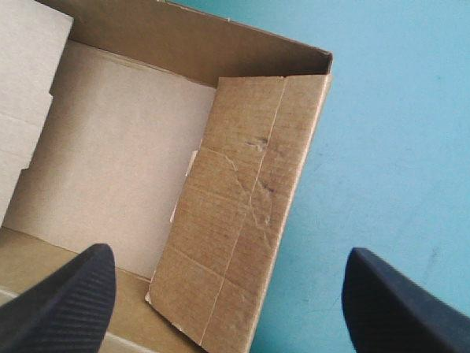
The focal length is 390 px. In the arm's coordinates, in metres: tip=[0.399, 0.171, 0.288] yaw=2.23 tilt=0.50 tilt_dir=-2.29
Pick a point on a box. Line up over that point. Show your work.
Box: pixel (139, 91)
Spot straight below the gripper: (250, 242)
Error right in the image: about -0.097 m
Error up in the image: about 0.127 m
Image right, in the arm's axes = (cos(yaw), sin(yaw)) = (cos(2.23), sin(2.23)) = (-0.612, 0.790)
Image up, in the arm's axes = (-sin(yaw), cos(yaw)) = (-0.790, -0.612)
Move = error right * image right + error up * image up = -0.097 * (-0.612, 0.790) + 0.127 * (-0.790, -0.612) = (-0.041, -0.154) m
New position = tip + move = (0.399, 0.171) + (-0.041, -0.154) = (0.358, 0.017) m
Distance to move = sqrt((-0.041)^2 + (-0.154)^2) = 0.159 m
Lined up before moving (within 0.02 m)? 0.159 >= 0.02, so no
